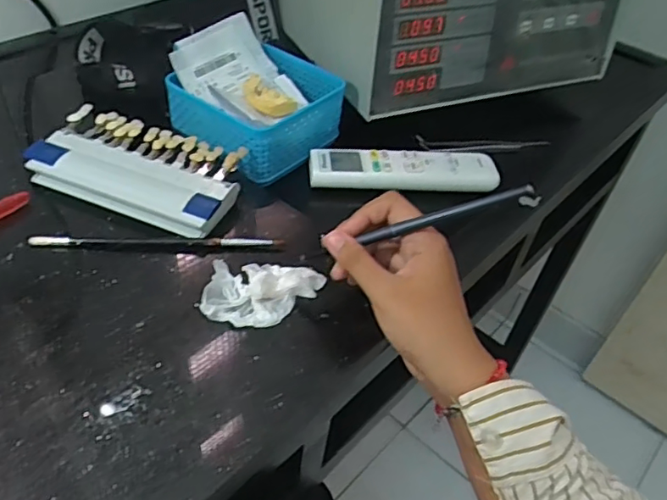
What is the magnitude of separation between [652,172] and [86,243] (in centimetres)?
95.6

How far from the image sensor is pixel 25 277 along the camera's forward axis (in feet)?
1.29

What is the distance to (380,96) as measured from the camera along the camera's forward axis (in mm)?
565

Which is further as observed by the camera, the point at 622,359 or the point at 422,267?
the point at 622,359

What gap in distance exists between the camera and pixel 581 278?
1211mm

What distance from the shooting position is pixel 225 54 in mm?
552

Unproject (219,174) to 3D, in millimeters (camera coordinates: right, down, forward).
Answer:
(-95, -63, 473)

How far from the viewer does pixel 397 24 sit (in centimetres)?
53.6

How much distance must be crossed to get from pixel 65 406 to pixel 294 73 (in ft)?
1.29

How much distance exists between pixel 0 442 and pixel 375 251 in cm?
25.4

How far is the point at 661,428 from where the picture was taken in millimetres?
1249

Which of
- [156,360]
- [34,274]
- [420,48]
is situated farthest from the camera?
[420,48]

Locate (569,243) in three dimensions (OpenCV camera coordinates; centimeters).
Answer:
(35.1, -1.0, 87.5)

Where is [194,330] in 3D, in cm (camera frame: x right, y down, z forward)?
(-9.2, 5.3, 37.8)

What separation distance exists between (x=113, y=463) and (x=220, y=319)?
11.1cm

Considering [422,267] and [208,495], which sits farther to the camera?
[422,267]

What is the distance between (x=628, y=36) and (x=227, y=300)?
1.05m

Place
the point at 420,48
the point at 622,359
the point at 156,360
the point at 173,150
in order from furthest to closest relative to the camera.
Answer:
the point at 622,359
the point at 420,48
the point at 173,150
the point at 156,360

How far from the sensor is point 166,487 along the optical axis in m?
0.30

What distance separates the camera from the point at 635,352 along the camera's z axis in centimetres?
119.4

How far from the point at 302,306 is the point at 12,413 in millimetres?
189

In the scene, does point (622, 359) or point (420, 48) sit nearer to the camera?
point (420, 48)

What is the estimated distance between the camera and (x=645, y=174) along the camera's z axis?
3.388 feet
